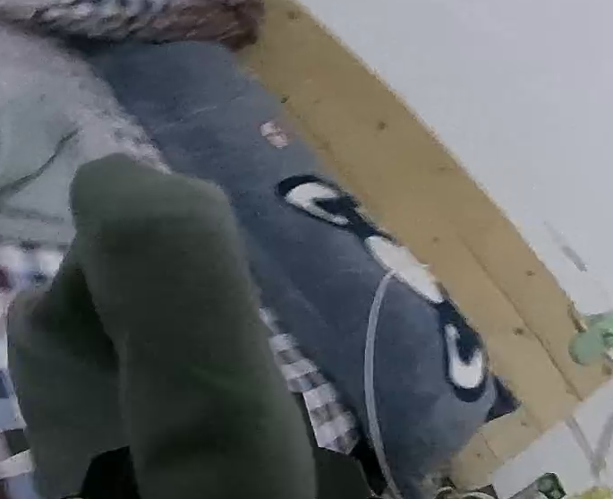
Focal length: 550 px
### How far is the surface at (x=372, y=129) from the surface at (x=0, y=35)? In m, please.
Around 0.773 m.

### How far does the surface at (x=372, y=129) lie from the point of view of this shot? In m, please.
Around 1.183 m.

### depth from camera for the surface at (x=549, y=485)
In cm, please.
Around 101.1 cm.

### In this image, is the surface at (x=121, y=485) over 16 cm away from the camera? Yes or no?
No.

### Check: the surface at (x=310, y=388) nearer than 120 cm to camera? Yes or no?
Yes.

